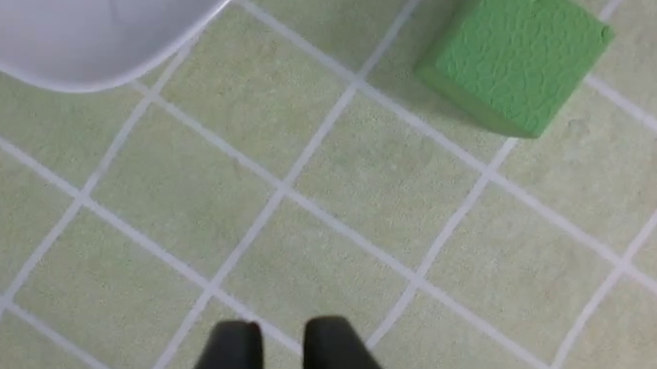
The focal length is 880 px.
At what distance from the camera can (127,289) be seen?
0.872 feet

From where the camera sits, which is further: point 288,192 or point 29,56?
point 288,192

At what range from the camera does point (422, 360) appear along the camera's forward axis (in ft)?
0.91

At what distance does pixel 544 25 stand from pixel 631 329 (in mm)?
102

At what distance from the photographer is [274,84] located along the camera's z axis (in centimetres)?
26.8

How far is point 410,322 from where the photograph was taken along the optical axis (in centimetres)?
27.5

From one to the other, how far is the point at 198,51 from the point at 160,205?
0.05m

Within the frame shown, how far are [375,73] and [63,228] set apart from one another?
10.6cm

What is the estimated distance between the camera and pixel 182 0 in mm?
253

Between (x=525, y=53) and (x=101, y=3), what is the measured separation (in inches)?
4.80

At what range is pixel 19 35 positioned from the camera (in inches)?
9.89

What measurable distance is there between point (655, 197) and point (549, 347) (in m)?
0.06

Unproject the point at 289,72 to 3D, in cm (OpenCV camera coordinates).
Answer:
(-1.2, -3.4, 26.8)

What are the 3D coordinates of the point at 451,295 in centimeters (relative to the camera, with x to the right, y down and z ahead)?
(3.7, 3.4, 27.6)

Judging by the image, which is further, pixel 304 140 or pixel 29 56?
pixel 304 140

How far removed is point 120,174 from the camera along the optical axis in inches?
10.39

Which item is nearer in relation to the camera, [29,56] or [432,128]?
[29,56]

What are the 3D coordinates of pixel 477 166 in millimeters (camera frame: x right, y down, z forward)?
(45, -5, 275)

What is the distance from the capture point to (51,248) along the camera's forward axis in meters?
0.26

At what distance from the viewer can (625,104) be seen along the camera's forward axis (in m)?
0.28

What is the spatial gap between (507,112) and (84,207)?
126 millimetres
